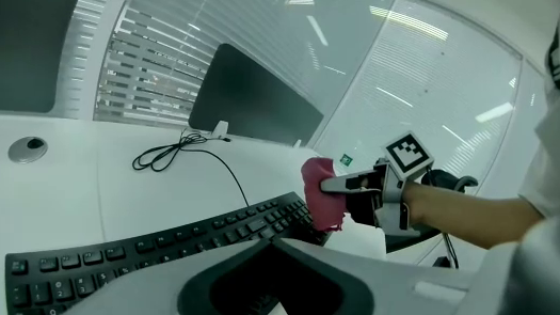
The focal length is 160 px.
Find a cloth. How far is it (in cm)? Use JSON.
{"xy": [317, 191], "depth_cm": 30.0}
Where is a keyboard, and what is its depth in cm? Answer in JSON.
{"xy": [164, 249], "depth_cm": 12.7}
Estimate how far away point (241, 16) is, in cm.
34.3
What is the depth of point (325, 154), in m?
1.18
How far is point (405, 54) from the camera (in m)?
0.82
